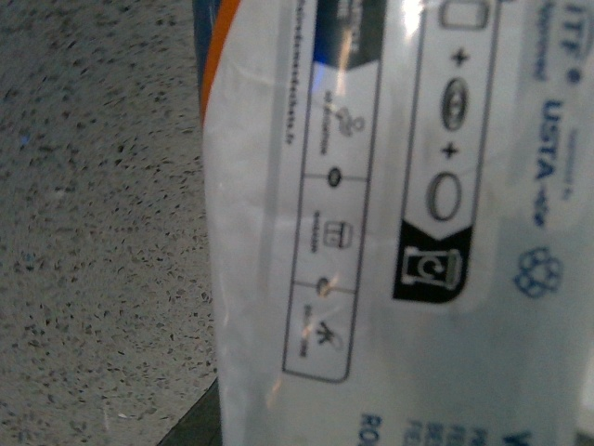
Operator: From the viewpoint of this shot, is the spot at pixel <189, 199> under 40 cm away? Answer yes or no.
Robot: yes
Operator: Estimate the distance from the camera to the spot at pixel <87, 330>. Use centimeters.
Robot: 14.1
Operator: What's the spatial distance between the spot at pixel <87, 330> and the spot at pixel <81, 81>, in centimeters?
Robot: 9.5
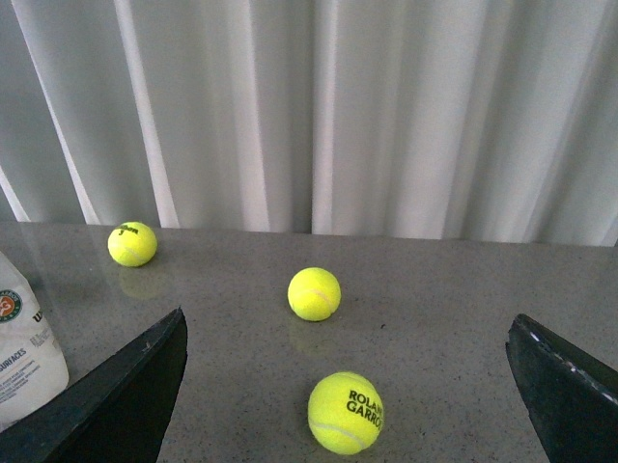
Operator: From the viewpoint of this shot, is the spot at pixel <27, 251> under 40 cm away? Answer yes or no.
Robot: no
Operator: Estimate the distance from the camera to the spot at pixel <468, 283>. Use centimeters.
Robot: 57.3
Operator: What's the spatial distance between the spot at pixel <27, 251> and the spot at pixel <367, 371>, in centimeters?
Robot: 58.9
